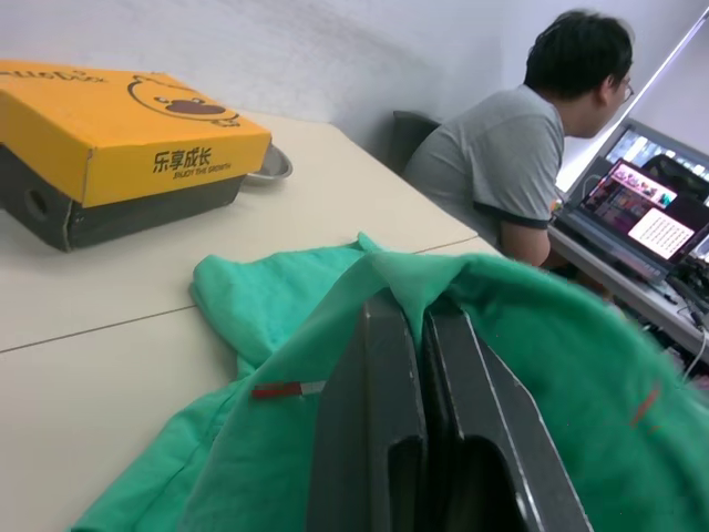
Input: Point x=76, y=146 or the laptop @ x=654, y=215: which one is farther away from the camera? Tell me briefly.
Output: It would be the laptop @ x=654, y=215.
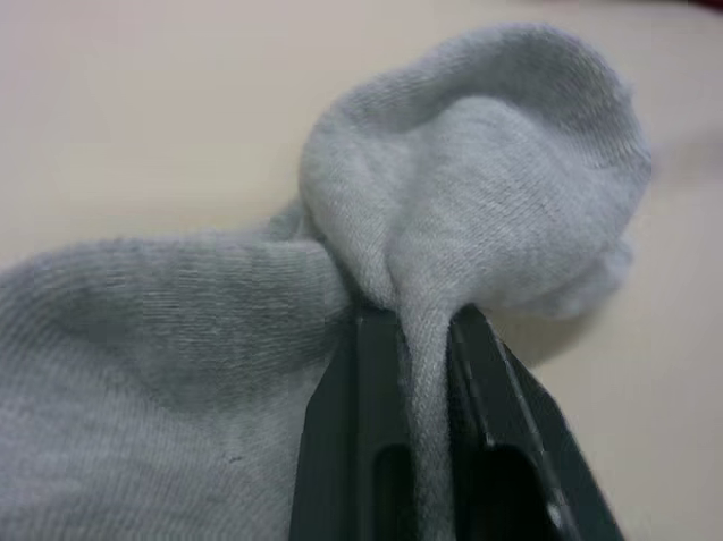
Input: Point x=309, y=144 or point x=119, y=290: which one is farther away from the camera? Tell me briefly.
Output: It would be point x=309, y=144.
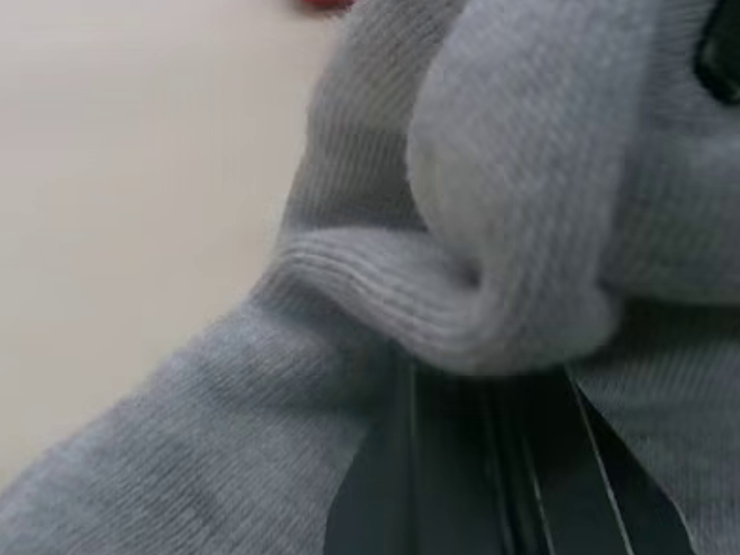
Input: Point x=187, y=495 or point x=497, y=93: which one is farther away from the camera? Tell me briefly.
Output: It would be point x=187, y=495.
